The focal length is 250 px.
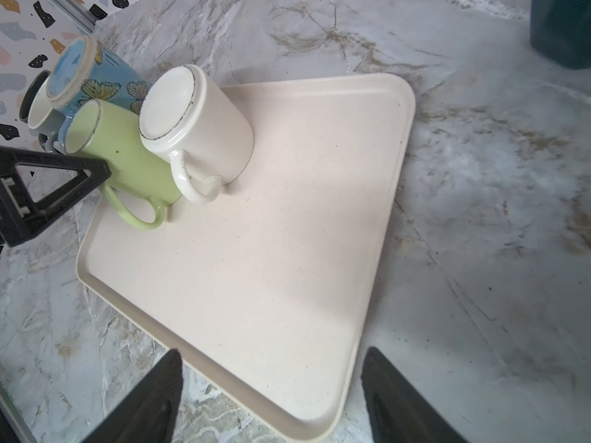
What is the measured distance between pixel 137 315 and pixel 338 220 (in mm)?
235

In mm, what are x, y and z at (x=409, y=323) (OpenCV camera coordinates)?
(74, 63, 173)

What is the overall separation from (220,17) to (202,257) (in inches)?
13.03

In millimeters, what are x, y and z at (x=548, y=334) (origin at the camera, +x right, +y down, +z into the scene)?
(137, 57, 149)

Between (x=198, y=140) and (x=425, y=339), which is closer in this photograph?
(x=425, y=339)

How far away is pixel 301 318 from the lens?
7.78 inches

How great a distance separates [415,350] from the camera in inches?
6.61

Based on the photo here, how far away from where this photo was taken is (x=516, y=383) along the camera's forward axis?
0.487ft

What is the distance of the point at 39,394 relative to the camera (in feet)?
0.99

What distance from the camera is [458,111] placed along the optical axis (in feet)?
0.64

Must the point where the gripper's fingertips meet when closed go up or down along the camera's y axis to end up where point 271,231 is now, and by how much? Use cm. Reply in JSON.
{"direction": "up", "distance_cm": 4.2}

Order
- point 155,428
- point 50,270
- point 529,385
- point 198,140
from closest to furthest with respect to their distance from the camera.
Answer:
point 155,428
point 529,385
point 198,140
point 50,270

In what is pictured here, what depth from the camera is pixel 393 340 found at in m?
0.17

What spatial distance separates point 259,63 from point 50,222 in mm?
261

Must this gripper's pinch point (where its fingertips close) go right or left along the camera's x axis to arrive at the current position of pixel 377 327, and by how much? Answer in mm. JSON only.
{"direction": "right", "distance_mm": 64}

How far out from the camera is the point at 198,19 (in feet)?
1.24

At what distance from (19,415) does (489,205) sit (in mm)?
586

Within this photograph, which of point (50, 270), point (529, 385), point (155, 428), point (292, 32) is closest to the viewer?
point (155, 428)

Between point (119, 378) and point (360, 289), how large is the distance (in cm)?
27.6

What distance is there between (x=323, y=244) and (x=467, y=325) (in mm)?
102

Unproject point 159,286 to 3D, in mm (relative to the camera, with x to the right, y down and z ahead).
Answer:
(-152, 67, 264)

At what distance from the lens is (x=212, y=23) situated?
0.36m

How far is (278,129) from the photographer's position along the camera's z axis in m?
0.26

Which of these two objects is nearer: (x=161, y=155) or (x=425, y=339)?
(x=425, y=339)

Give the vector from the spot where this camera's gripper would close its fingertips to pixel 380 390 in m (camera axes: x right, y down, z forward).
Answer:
(0.036, 0.001, -0.011)

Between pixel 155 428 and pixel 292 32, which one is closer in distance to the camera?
pixel 155 428

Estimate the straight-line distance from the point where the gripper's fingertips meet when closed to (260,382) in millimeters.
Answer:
125
